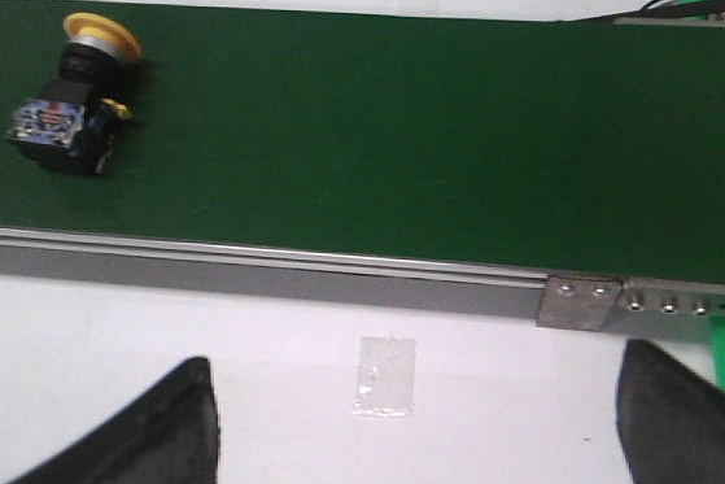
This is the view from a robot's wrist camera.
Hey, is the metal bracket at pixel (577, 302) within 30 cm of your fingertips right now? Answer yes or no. Yes
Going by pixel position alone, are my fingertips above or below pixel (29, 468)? Above
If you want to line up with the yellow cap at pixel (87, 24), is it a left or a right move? left
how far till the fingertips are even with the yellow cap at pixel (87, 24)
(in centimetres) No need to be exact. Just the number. 25
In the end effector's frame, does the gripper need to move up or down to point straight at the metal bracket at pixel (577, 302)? down
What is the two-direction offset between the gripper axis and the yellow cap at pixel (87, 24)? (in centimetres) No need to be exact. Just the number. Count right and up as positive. -17, 5
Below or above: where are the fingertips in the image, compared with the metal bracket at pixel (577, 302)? Below
